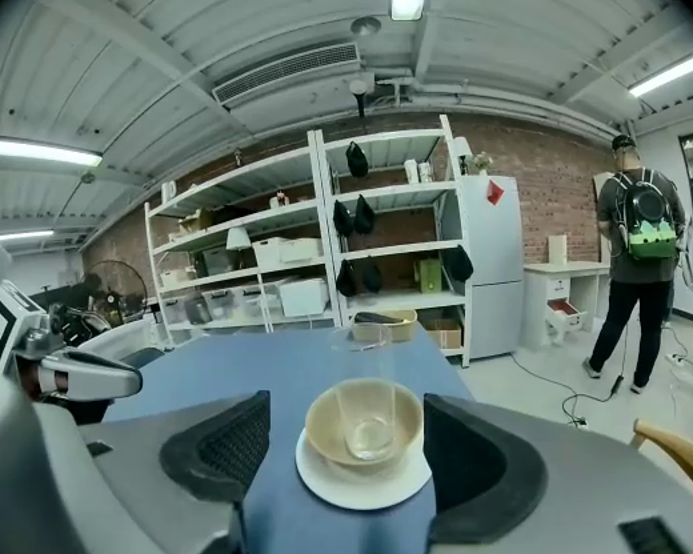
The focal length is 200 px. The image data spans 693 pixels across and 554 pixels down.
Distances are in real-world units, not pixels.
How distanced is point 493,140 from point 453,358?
2421 mm

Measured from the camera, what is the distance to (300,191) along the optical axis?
6.728 ft

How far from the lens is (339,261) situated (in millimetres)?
1455

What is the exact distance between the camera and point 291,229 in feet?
6.898

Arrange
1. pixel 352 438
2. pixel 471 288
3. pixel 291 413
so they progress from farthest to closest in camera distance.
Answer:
pixel 471 288, pixel 291 413, pixel 352 438

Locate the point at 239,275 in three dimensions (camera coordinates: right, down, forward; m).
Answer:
(-0.894, -0.029, 1.560)

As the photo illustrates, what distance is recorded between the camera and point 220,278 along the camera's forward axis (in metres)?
1.587

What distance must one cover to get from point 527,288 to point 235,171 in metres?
2.798

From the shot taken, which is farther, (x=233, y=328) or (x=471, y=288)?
(x=233, y=328)

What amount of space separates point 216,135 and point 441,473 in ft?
10.788

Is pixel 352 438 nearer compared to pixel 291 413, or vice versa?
pixel 352 438

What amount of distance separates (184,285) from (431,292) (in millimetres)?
2275

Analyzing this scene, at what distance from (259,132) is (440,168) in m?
1.999

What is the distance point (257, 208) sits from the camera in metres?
2.107

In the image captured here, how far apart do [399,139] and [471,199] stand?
2.294ft

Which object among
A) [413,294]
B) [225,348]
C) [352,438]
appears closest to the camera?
[352,438]

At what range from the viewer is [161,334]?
190.4 cm

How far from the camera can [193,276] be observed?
1.656 meters

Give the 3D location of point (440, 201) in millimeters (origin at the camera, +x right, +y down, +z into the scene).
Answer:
(861, -704, 1731)

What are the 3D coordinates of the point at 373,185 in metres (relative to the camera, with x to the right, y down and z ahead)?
(0.280, -0.938, 1.986)

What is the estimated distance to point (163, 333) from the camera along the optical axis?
74.83 inches

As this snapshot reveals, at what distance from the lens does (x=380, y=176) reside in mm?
1969
